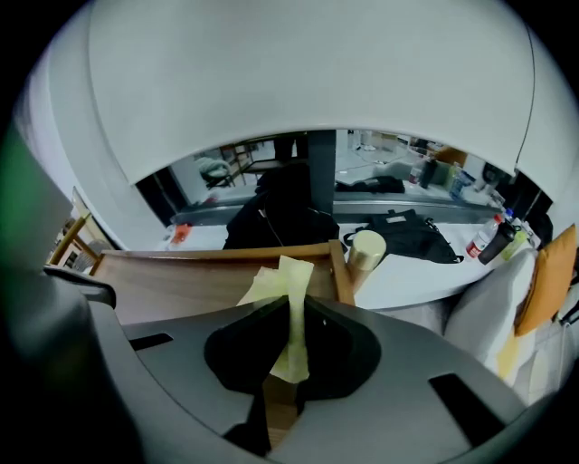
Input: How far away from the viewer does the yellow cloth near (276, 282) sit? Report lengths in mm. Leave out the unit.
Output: 122
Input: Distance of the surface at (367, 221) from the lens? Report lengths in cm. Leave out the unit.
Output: 50.5
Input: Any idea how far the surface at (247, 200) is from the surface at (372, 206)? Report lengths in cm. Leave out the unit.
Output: 61.2
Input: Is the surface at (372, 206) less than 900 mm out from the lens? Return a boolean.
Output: true
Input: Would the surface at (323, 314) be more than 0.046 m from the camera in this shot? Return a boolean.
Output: true
